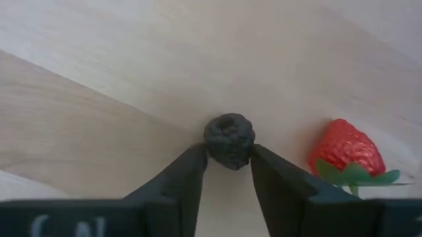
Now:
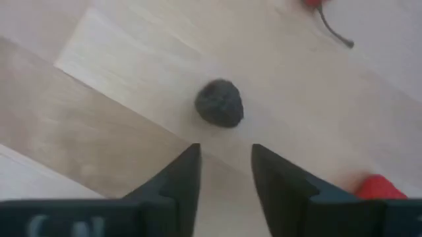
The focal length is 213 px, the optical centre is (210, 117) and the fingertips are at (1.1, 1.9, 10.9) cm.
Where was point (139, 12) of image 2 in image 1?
out of view
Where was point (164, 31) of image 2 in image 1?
out of view
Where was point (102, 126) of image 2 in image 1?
out of view
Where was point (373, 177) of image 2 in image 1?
[334, 123]
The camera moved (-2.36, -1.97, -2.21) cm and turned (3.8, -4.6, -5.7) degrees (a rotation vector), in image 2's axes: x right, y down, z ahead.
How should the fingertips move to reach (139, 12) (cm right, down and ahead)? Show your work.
In image 1: out of view, so can't triangulate
Depth by eye ≈ 11.4 cm
Right of the camera = (x − centre x) × depth / focal length = (139 − 210) × 11.4 / 213 = -3.8 cm
Down from the camera = (y − centre y) × depth / focal length = (12 − 117) × 11.4 / 213 = -5.6 cm
From the fingertips = (right, down, depth) − fingertips = (-3.8, -5.6, 11.4) − (1.1, 1.9, 10.9) = (-4.9, -7.5, 0.5) cm
Between the fingers? no
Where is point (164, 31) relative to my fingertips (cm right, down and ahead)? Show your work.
In image 1: out of view, so can't triangulate
Depth by eye ≈ 11.5 cm
Right of the camera = (x − centre x) × depth / focal length = (164 − 210) × 11.5 / 213 = -2.5 cm
Down from the camera = (y − centre y) × depth / focal length = (31 − 117) × 11.5 / 213 = -4.6 cm
From the fingertips = (right, down, depth) − fingertips = (-2.5, -4.6, 11.5) − (1.1, 1.9, 10.9) = (-3.6, -6.5, 0.6) cm
Between the fingers? no
